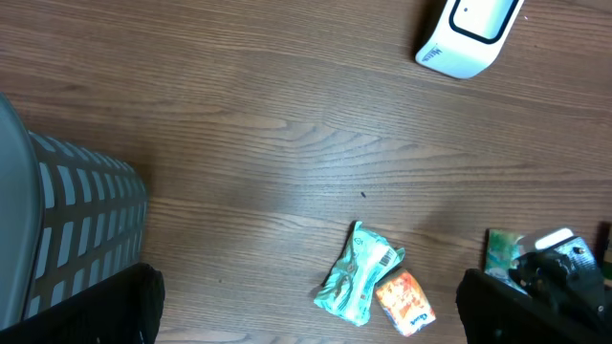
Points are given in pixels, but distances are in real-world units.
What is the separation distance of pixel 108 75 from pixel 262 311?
1.173 feet

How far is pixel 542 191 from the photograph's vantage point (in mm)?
462

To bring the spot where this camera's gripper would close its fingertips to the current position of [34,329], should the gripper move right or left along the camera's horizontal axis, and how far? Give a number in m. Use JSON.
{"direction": "left", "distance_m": 0.050}

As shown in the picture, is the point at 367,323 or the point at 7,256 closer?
the point at 7,256

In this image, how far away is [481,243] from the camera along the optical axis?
1.468 feet

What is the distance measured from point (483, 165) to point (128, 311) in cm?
47.7

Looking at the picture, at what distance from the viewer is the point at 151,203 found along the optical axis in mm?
388

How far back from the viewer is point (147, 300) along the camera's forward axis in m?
0.09

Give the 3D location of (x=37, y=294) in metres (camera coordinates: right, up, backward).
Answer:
(-0.143, -0.065, -0.163)

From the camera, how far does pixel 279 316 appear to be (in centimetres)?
40.9

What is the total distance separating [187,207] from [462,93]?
41.1cm

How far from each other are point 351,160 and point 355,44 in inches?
6.26

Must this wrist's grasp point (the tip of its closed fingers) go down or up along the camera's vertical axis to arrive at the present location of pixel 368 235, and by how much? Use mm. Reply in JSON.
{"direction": "down", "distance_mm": 47}

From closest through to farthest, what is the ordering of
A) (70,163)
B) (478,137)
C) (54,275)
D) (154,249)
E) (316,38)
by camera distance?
(54,275), (70,163), (154,249), (316,38), (478,137)

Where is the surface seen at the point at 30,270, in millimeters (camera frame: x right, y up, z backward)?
(-124, -44, -137)

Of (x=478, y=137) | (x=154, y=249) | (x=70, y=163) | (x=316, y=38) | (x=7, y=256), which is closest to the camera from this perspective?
(x=7, y=256)

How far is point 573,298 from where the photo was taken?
0.26 metres

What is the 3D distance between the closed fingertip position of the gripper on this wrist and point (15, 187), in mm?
133

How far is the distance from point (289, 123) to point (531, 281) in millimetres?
309

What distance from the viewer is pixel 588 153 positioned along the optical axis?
1.552 feet

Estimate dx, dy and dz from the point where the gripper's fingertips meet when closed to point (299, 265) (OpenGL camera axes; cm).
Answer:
(-1.1, -8.9, -31.7)

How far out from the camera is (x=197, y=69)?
39.7 centimetres

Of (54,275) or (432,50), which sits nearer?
(54,275)

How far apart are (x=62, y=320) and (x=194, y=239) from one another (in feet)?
1.16

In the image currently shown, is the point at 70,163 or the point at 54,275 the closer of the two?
the point at 54,275

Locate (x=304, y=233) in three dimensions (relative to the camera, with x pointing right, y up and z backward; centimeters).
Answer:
(-0.5, -8.0, -41.3)

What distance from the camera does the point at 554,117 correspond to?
1.528 feet
